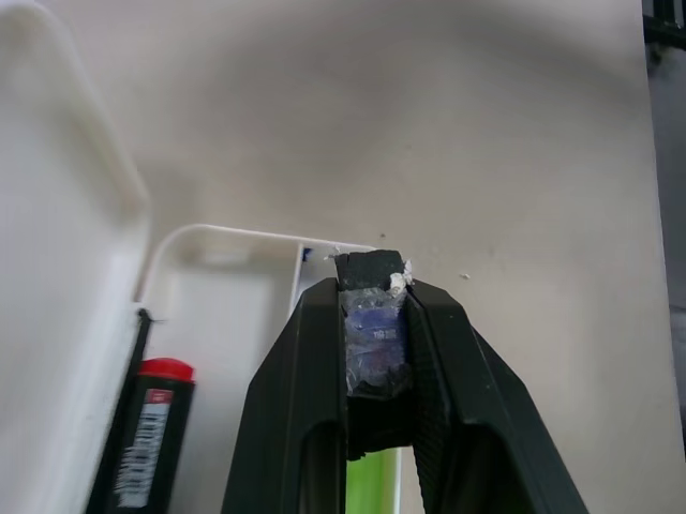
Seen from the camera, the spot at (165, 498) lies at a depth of 12.2 cm.
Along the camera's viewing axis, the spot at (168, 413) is 12.6 cm out.
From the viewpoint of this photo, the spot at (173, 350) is 14.3 cm away.
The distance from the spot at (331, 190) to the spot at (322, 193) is 0.4 cm.
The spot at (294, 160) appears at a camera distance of 17.9 cm.
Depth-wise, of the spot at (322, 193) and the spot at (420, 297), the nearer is the spot at (420, 297).
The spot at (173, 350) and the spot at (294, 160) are 8.9 cm apart.
